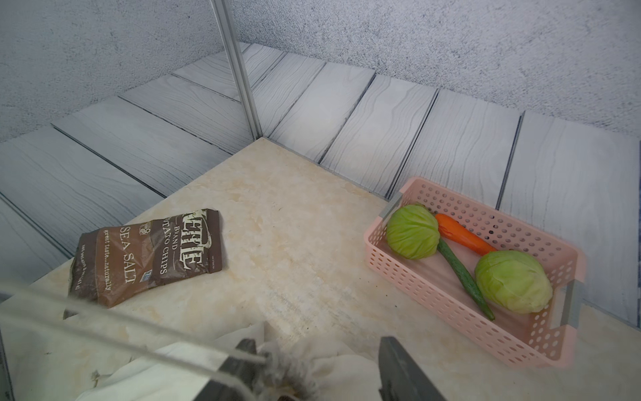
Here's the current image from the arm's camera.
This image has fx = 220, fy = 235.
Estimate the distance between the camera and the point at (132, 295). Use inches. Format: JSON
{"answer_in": 16.7}
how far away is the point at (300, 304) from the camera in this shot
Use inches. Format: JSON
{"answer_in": 16.0}
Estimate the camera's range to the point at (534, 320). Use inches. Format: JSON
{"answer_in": 13.3}
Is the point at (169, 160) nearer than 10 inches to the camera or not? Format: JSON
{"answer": false}
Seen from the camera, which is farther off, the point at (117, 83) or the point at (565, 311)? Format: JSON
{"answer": "point at (117, 83)"}
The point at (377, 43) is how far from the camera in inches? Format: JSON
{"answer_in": 25.6}
